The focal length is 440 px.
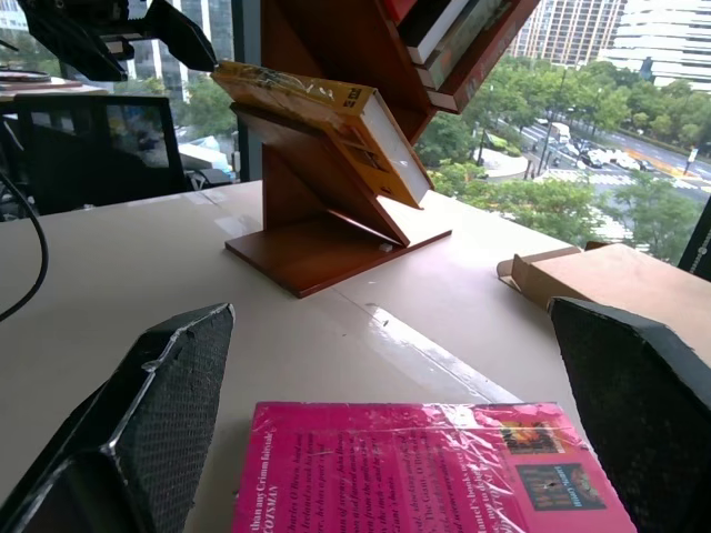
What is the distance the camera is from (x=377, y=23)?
417 millimetres

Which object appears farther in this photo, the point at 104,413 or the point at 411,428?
the point at 411,428

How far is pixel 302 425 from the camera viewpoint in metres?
0.280

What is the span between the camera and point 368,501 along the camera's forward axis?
236 mm

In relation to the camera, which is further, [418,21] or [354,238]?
[354,238]

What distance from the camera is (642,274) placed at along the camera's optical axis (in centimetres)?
48.1

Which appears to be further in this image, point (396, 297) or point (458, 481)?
point (396, 297)

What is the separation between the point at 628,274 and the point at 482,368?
23.1 centimetres

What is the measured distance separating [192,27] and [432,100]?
0.888ft

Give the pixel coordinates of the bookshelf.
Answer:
[334,242]

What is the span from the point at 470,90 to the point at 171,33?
0.308 meters

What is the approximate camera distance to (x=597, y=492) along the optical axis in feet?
0.799

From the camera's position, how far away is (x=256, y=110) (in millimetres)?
472

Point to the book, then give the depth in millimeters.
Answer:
(326, 116), 388 millimeters

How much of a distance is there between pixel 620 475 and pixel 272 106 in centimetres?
43.8

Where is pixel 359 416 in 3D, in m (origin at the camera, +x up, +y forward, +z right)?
(-0.099, 0.288, 0.006)

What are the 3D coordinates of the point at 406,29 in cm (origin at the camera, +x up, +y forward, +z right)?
(23.9, 43.7, 5.7)

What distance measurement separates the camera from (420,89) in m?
0.484

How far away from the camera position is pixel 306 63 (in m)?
0.539
